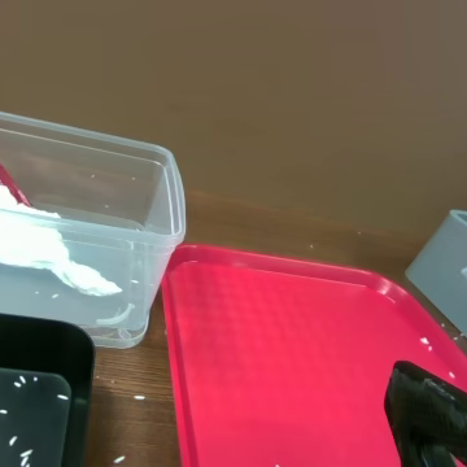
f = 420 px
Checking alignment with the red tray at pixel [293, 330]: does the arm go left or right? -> Right.
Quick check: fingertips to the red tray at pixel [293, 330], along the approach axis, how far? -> 246 millimeters.
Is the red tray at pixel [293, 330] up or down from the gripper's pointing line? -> Down.
